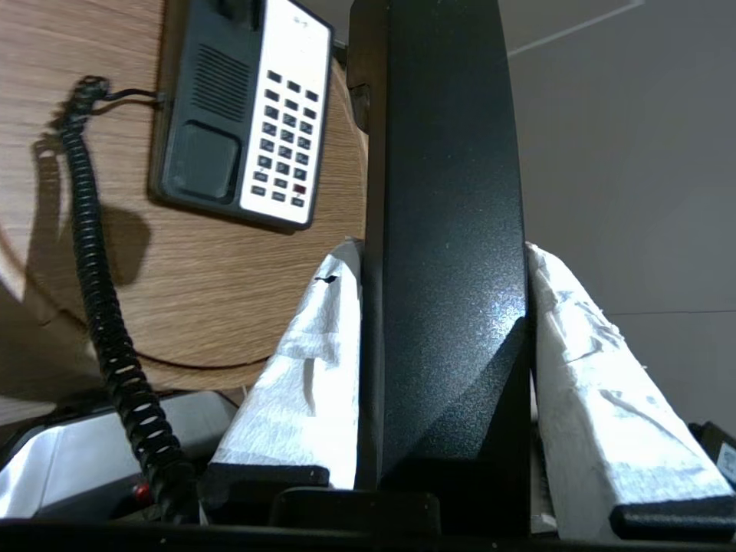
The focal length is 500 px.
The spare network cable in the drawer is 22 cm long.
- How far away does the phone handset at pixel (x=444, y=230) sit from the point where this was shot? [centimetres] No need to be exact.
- The distance from the camera to the phone handset at pixel (x=444, y=230) is 10 cm.
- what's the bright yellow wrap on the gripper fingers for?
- The wrap on the fingers is white, not yellow, and the photo doesn't show what it's for.
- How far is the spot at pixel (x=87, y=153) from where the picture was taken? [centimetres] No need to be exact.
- Measured from the camera, the spot at pixel (x=87, y=153) is 35 cm away.
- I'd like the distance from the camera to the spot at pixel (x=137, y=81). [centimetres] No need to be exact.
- The range from the camera to the spot at pixel (x=137, y=81) is 42 cm.
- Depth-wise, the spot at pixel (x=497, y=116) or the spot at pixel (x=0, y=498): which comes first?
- Of the spot at pixel (x=0, y=498) and the spot at pixel (x=497, y=116), the one nearer the lens is the spot at pixel (x=497, y=116).
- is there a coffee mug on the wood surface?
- No, there's no mug in view.
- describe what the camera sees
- A gripper with white-wrapped fingers is holding a long black object, with a desk phone and a coiled black cord on a wood-grain surface to the left. A silver and black object with a small red part sits at the lower left, and the area on the right is plain grey.
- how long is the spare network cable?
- 22 cm
